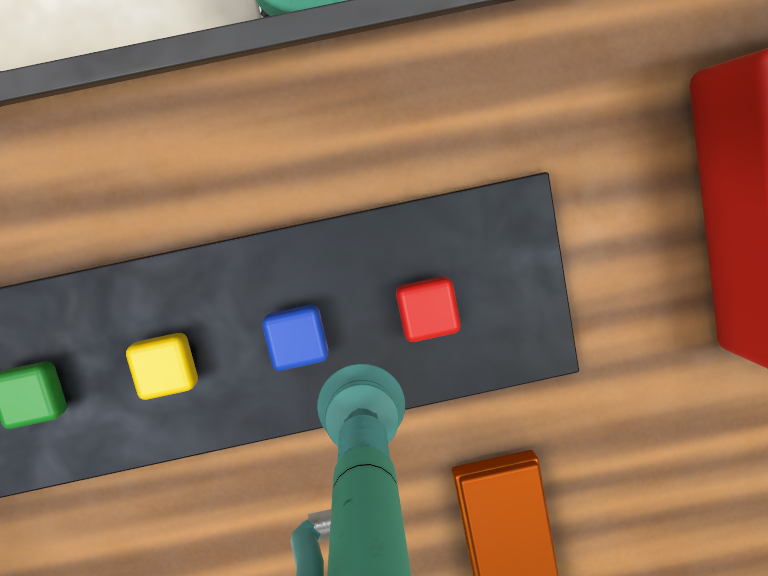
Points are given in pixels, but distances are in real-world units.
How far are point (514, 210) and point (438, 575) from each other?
1.031 feet

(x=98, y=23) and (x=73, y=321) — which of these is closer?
(x=73, y=321)

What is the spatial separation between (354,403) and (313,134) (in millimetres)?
287

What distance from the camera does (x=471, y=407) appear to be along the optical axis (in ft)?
1.614

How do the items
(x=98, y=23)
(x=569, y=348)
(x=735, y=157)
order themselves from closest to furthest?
(x=735, y=157) < (x=569, y=348) < (x=98, y=23)

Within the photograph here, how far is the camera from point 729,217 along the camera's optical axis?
1.429 feet

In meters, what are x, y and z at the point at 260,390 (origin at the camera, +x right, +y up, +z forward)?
(-0.096, -0.079, 0.468)

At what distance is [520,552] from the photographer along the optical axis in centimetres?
48.3

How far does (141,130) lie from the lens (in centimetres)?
44.2

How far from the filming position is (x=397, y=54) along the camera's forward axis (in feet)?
1.452

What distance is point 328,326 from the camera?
0.462 m

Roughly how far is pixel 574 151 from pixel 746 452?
0.297 m

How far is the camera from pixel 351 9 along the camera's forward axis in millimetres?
421

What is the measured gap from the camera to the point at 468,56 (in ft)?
1.461

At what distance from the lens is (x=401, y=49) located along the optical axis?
1.450ft

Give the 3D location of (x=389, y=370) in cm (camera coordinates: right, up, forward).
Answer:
(0.4, -6.4, 47.1)

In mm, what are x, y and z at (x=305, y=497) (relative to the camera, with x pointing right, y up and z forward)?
(-65, -172, 498)

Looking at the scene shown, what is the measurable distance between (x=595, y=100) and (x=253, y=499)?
0.414 meters

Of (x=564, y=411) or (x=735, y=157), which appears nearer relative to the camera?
(x=735, y=157)

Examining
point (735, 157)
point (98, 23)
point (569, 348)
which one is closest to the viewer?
point (735, 157)

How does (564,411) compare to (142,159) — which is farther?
(564,411)

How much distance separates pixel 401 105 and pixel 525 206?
0.392ft

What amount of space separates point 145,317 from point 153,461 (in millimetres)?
115
